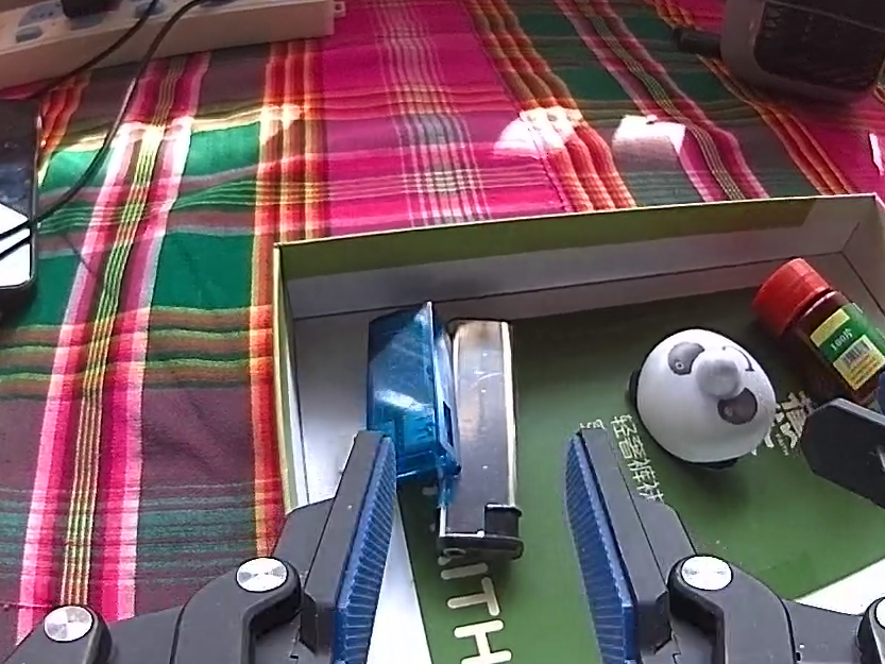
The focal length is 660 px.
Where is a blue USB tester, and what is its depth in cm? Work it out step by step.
Location: (409, 398)
Opposite edges: (366, 404), (448, 394)
Size in pixels = √((448 − 366)² + (404 − 394)²) = 83 px
Physical size ≈ 2.3 cm
Depth = focal length × physical size / size in pixels = 660 × 2.3 / 83 = 18.3 cm
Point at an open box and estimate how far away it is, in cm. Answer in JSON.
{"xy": [584, 237], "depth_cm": 22.0}
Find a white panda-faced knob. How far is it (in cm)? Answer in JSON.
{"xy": [707, 398], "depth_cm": 18.8}
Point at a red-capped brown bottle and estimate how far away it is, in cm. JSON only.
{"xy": [823, 327], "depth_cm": 20.0}
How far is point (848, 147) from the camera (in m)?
0.346
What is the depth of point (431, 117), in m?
0.312
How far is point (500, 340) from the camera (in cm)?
20.8
